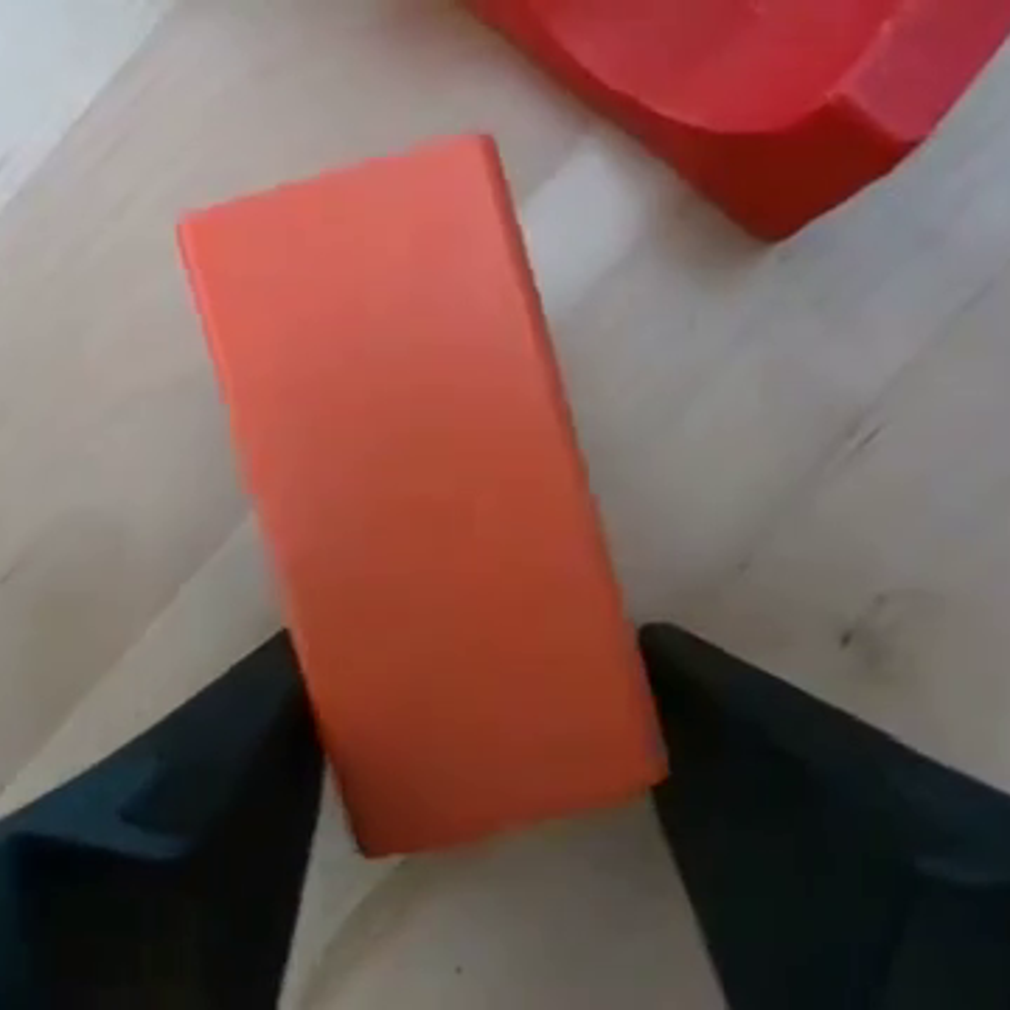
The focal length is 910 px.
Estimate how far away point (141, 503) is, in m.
0.10
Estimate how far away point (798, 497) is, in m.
0.10
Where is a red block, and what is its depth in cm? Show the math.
Location: (422, 492)
Endpoints: (328, 171), (515, 830)
Apparent size = √((515 - 328)² + (830 - 171)²) = 685 px
True size ≈ 5.8 cm
Distance from the camera = focal length · true size / apparent size = 910 · 5.8 / 685 = 7.7 cm
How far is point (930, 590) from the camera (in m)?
0.10
